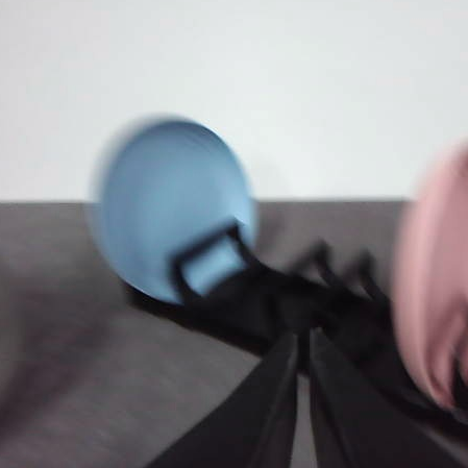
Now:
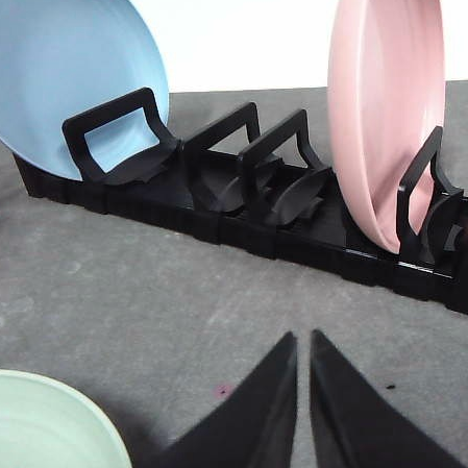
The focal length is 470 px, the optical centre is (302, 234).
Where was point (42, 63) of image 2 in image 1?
[153, 204]
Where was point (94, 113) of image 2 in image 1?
[191, 246]
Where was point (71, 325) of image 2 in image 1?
hidden
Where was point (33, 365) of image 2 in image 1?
out of view
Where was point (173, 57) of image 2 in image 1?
[253, 173]
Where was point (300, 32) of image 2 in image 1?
[365, 154]
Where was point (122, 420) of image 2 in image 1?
out of view
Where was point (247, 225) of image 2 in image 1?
hidden
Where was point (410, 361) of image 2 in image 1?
out of view
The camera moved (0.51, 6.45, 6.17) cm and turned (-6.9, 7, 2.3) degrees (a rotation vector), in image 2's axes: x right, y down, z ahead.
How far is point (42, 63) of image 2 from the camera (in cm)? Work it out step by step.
Match in image 1: (153, 204)
Lens distortion: small
Corrected for the turn = (153, 204) rotated by (6.9, -7, -2.3) degrees = (82, 151)
Parallax in y = 151 − 63 = 88 px
Pixels from centre = 151 − 234 = -83 px
Depth = (focal length × move down − pixels from centre × move ahead) ÷ parallax = (470 × 6.45 − (-83) × 6.17) ÷ 88 = (3031.5 − (-512.11)) ÷ 88 = 3543.61 ÷ 88 = 40.3 cm
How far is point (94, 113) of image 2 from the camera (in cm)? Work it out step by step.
Match in image 1: (191, 246)
Lens distortion: small
Corrected for the turn = (191, 246) rotated by (6.9, -7, -2.3) degrees = (127, 194)
Parallax in y = 194 − 113 = 81 px
Pixels from centre = 194 − 234 = -40 px
Depth = (focal length × move down − pixels from centre × move ahead) ÷ parallax = (470 × 6.45 − (-40) × 6.17) ÷ 81 = (3031.5 − (-246.8)) ÷ 81 = 3278.3 ÷ 81 = 40.5 cm
